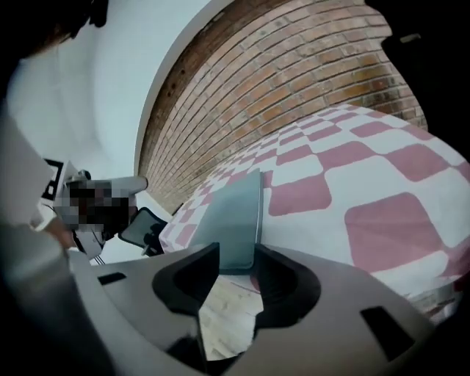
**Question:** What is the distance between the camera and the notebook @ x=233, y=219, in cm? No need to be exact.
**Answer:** Maybe 16 cm.

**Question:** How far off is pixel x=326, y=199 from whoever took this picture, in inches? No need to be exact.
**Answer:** It's about 4 in away.

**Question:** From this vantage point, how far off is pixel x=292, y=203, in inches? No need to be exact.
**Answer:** It's about 5 in away.

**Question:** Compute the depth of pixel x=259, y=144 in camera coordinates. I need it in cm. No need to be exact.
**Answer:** About 51 cm.

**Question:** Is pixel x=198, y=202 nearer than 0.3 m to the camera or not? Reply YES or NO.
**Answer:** NO

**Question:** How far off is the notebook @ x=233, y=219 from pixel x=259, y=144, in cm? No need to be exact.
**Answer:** They're about 46 cm apart.

